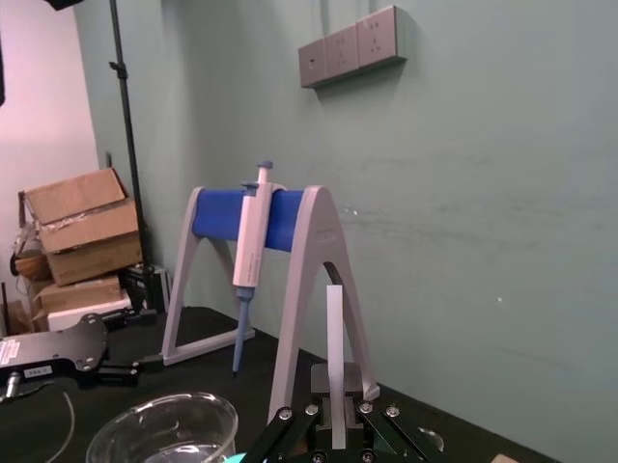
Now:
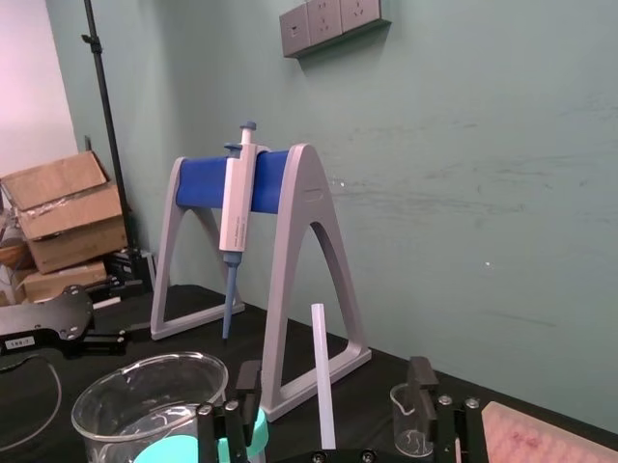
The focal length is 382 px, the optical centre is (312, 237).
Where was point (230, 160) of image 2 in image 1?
[246, 198]
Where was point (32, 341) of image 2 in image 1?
[49, 371]
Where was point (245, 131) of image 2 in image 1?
[262, 170]
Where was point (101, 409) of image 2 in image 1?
[113, 445]
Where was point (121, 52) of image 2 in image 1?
[144, 75]
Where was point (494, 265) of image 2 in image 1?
[503, 301]
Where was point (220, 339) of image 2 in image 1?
[231, 370]
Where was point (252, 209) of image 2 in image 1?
[266, 245]
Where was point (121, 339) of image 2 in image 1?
[134, 371]
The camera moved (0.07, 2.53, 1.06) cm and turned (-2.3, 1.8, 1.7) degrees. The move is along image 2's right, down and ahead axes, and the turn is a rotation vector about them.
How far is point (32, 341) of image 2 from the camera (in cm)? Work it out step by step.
In image 1: (49, 371)
Lens distortion: small
With the camera's turn undone = (49, 371) rotated by (2.3, -1.8, -1.7) degrees = (39, 365)
Parallax in y = 365 - 341 = 24 px
Pixels from centre = 365 - 237 = 128 px
Depth = (focal length * move down - pixels from centre * move ahead) / parallax = (382 * 2.53 - 128 * 1.06) / 24 = (966.46 - 135.68) / 24 = 830.78 / 24 = 34.6 cm
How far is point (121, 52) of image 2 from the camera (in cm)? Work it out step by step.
In image 1: (144, 75)
Lens distortion: small
With the camera's turn undone = (144, 75) rotated by (2.3, -1.8, -1.7) degrees = (121, 59)
Parallax in y = 59 - 52 = 7 px, too small to triangulate
Depth: about 151.3 cm
